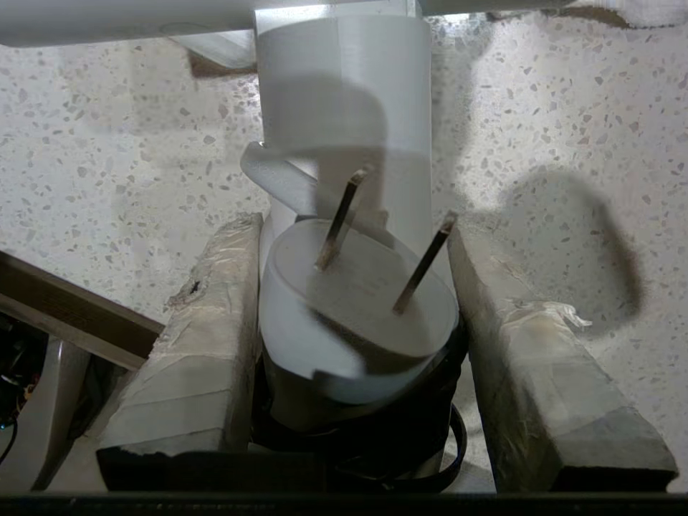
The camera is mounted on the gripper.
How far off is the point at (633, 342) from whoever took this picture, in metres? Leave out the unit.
0.526
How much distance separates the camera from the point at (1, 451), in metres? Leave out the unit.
0.997
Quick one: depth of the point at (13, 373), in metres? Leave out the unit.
0.974
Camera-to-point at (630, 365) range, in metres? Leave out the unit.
0.532
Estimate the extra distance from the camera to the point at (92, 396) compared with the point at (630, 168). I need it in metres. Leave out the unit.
0.525
